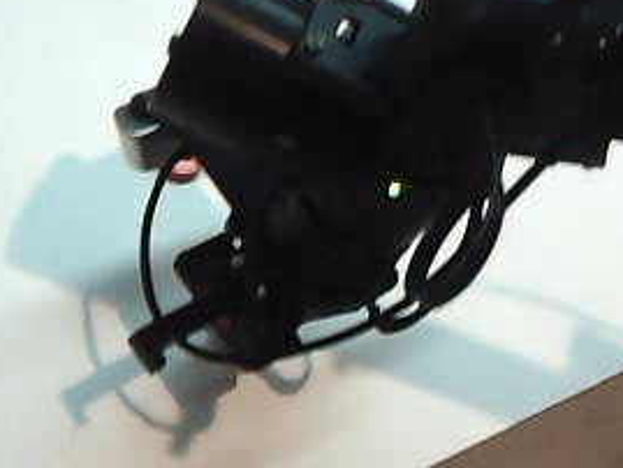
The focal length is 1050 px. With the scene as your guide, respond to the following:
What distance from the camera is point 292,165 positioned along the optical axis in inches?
14.19

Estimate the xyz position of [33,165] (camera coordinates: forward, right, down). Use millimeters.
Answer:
(548, -137, -34)

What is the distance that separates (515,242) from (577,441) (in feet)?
3.27

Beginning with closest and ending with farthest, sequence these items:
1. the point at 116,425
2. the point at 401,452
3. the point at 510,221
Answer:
the point at 116,425 < the point at 401,452 < the point at 510,221

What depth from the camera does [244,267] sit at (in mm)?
447

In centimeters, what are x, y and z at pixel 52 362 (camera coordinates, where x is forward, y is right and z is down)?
(50.8, -11.8, 5.9)

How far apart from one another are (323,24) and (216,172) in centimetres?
9.9

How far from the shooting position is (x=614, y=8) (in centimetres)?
29.3

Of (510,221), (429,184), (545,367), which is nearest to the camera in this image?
(429,184)

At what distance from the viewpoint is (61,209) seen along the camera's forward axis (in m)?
0.54

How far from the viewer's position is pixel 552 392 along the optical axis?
0.59m

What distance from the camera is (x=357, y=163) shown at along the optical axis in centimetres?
35.5

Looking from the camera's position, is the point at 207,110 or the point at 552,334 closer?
the point at 207,110

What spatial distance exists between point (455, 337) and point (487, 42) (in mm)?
313

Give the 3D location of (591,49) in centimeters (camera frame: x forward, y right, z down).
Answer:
(28.9, 7.9, -5.2)

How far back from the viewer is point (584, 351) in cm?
61.2

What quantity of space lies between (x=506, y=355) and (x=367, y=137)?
0.915 feet

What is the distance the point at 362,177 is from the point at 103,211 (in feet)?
0.74

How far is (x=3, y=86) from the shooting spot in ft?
1.84

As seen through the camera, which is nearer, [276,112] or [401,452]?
[276,112]

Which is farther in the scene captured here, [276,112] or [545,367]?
[545,367]

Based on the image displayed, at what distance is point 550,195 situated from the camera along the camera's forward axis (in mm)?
654

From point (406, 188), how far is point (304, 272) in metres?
0.09
